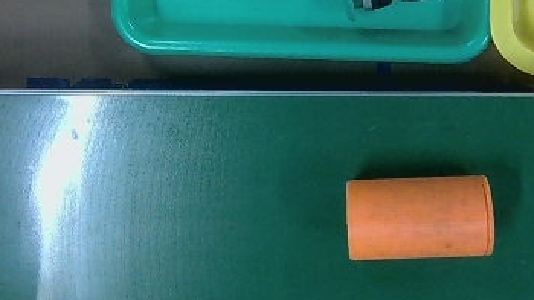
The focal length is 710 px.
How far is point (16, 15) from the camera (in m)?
0.493
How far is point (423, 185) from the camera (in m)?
0.414
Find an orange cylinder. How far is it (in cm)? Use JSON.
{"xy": [402, 217], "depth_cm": 40.2}
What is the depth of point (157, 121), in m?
0.426
